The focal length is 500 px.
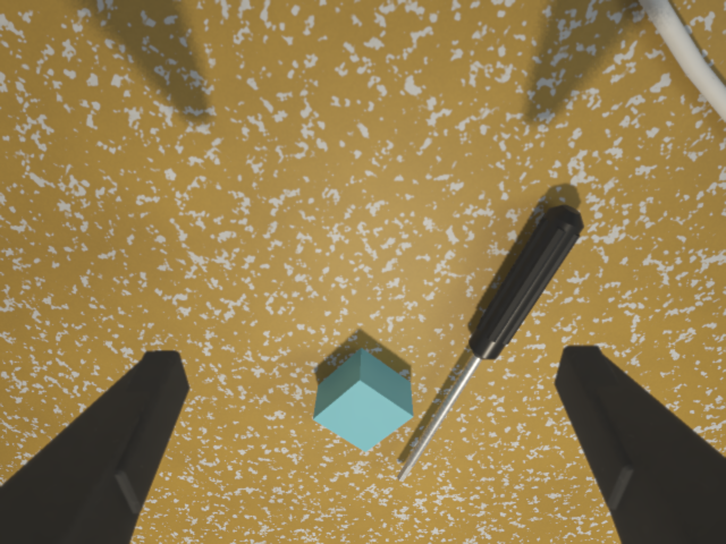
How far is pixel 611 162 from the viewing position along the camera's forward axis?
0.14 metres

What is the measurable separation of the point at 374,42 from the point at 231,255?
76 mm

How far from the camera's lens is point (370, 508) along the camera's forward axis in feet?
0.73

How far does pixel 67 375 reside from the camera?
186mm

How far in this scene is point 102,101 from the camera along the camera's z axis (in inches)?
5.29

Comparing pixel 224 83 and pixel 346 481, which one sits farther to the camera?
pixel 346 481

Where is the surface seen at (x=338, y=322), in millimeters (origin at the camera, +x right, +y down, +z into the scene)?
(-8, 17, 170)

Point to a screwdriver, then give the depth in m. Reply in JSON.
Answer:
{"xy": [511, 304], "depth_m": 0.151}

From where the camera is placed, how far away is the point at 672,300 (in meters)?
0.16

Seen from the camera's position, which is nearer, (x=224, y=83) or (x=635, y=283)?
(x=224, y=83)

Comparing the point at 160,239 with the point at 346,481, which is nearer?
the point at 160,239

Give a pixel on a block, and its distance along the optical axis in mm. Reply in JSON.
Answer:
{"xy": [363, 400], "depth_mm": 165}

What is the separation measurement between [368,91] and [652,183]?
0.09 m

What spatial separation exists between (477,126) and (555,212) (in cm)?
3.3

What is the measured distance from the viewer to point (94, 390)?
7.46 inches

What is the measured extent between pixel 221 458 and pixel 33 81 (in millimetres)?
152

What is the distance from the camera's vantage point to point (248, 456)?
0.676ft

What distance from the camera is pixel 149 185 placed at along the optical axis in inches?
5.76

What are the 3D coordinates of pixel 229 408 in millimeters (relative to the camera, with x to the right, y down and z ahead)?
(-52, 53, 192)
